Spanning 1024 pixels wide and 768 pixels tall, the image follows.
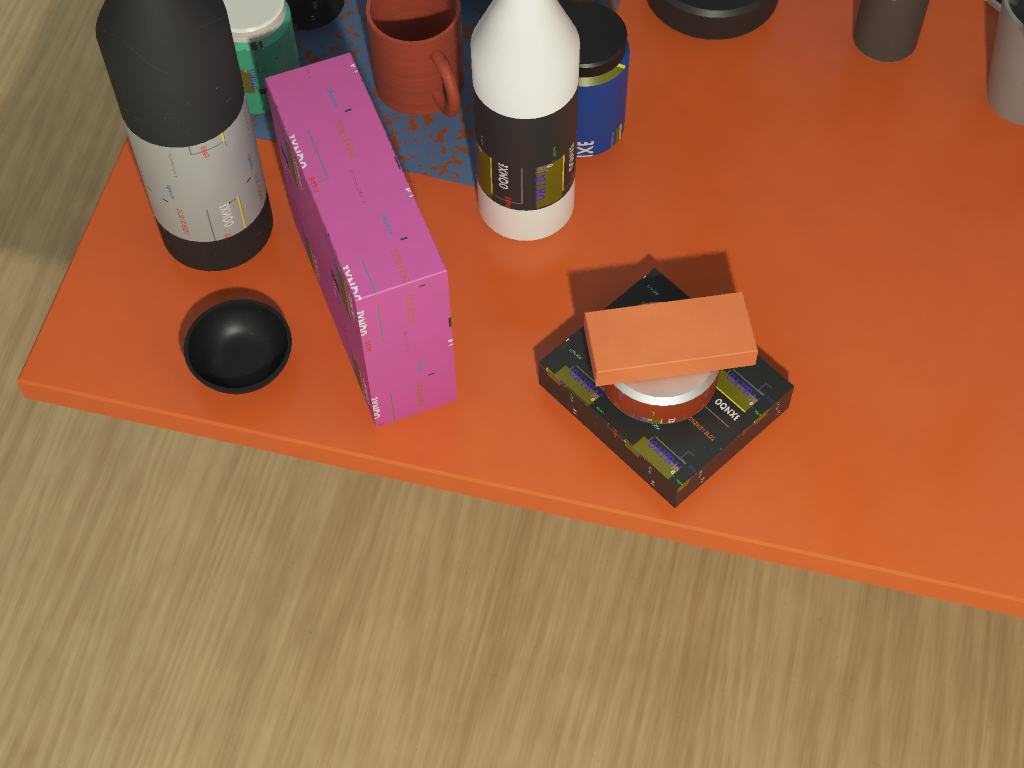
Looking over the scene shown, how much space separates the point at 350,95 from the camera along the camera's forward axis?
118.9 centimetres

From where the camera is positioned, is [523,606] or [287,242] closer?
[287,242]

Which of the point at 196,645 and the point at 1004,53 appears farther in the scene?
the point at 196,645

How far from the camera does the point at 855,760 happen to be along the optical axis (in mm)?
1778

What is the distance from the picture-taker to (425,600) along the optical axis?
6.140 ft

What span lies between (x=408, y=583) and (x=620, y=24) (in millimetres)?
788

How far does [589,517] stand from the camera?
1.239 metres

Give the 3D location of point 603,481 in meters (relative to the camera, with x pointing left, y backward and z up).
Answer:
(-0.066, -1.233, -0.070)

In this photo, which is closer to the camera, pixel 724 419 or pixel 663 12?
pixel 724 419

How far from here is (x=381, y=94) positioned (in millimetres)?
1398

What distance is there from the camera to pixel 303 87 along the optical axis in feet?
3.916

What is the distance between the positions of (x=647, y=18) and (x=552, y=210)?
239 mm

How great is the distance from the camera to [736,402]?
4.020 ft

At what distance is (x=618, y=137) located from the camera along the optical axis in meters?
1.371

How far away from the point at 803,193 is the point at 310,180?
0.419 meters

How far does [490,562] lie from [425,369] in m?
0.713

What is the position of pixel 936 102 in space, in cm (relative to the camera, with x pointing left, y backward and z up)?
(-34.6, -140.1, 23.0)
